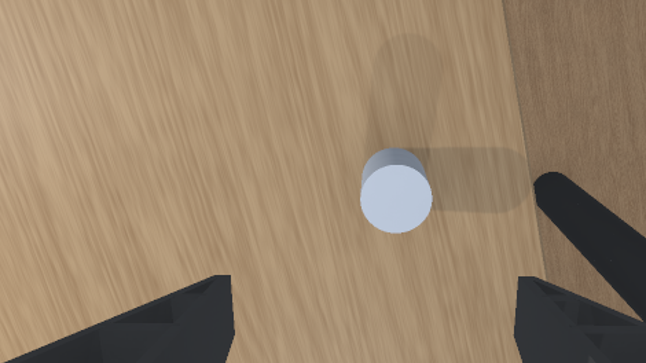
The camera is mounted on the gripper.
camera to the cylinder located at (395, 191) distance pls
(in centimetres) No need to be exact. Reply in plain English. That's 29 cm.
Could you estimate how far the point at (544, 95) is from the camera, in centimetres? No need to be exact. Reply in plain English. Close to 111 cm.
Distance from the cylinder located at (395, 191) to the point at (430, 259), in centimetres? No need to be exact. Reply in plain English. Straight line: 8 cm.
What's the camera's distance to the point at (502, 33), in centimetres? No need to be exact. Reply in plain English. 31 cm.
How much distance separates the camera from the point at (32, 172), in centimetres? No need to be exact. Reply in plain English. Roughly 36 cm from the viewpoint.
